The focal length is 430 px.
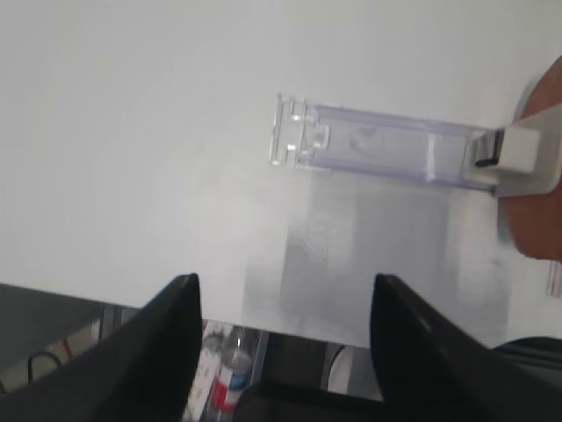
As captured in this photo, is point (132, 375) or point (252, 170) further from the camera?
point (252, 170)

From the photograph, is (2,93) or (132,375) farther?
(2,93)

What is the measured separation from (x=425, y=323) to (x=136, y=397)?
0.057m

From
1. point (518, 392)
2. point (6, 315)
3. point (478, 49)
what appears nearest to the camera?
point (518, 392)

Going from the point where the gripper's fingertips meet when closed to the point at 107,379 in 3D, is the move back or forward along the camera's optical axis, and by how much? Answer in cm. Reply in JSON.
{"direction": "back", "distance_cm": 5.2}

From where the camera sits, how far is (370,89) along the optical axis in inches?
9.32

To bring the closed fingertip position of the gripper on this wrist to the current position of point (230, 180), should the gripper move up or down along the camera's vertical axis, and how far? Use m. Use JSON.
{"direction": "up", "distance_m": 0.034}

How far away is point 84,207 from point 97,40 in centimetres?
9.5

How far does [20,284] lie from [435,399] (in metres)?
0.250

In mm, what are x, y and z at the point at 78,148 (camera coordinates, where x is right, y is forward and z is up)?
(-116, 247, 25)

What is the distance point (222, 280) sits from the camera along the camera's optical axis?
0.243 meters

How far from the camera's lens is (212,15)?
0.240 meters

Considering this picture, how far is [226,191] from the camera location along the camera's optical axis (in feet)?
0.793

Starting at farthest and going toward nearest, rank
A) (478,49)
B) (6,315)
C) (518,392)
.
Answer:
(6,315), (478,49), (518,392)

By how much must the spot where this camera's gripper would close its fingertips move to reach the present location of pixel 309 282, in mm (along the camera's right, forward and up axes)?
(14, 119, -23)

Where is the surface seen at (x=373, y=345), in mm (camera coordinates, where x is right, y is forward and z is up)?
(24, 115, -41)

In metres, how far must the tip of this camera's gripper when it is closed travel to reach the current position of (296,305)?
0.125

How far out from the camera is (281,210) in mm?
241

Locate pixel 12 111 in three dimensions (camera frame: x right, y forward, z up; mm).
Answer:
(-154, 249, 46)

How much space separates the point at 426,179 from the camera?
0.236m

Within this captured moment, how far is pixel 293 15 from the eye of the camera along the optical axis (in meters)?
0.238

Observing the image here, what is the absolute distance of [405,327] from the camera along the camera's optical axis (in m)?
0.091

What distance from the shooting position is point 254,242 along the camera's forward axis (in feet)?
0.792

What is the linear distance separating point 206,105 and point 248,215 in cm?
6.6

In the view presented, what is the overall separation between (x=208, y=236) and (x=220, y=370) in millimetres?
81

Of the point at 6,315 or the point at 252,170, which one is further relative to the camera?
the point at 6,315

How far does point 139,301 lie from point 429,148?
18.4 centimetres
